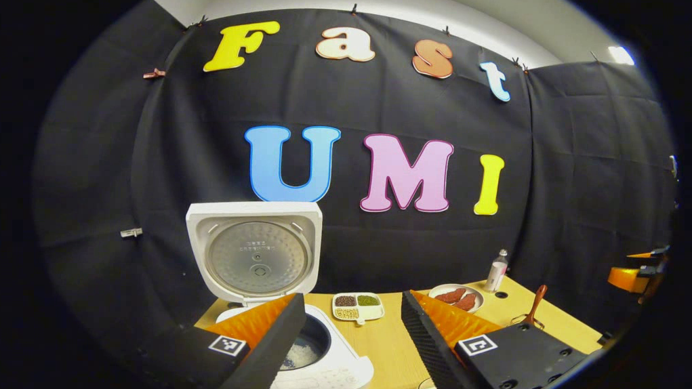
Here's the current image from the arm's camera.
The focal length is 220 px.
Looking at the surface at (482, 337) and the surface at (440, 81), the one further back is the surface at (440, 81).
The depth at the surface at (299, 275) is 0.396 m.
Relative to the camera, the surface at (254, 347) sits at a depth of 0.068 m.
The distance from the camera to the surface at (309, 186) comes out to 0.678 m.
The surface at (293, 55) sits 0.621 m from the camera.
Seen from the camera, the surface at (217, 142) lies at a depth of 0.623 m.
